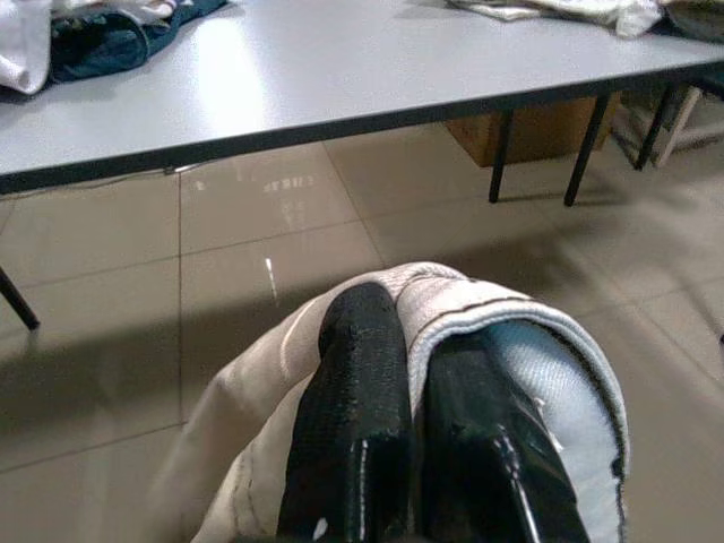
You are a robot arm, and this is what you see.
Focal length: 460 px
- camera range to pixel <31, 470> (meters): 0.856
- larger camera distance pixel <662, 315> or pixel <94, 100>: pixel <662, 315>
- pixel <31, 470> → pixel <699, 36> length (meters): 1.202
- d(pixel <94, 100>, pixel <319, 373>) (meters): 0.412
